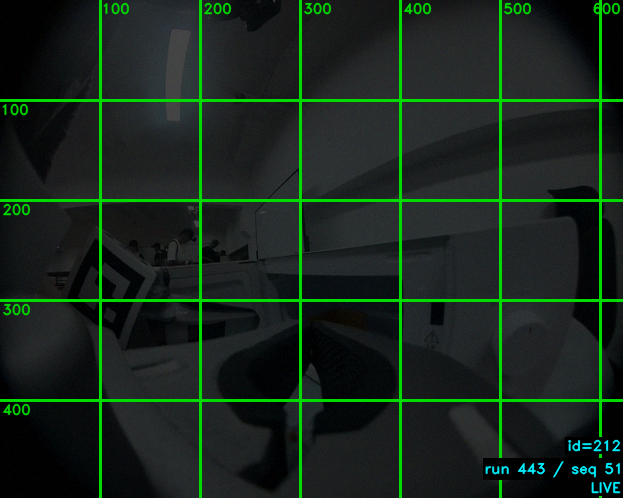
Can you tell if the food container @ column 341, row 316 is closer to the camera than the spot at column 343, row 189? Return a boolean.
True
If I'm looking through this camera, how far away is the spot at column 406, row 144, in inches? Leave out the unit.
24.3
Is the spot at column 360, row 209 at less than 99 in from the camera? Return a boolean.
True
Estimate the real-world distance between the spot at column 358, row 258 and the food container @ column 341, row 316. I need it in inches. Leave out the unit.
10.7
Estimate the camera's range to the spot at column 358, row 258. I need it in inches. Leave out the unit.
6.4
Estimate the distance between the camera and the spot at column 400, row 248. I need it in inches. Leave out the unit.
5.1
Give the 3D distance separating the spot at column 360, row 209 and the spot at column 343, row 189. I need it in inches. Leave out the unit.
8.2
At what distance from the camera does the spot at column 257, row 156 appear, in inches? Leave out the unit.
98.8
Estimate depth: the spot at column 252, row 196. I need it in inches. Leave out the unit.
107.0
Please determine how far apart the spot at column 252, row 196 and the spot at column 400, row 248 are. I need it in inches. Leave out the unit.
120.2
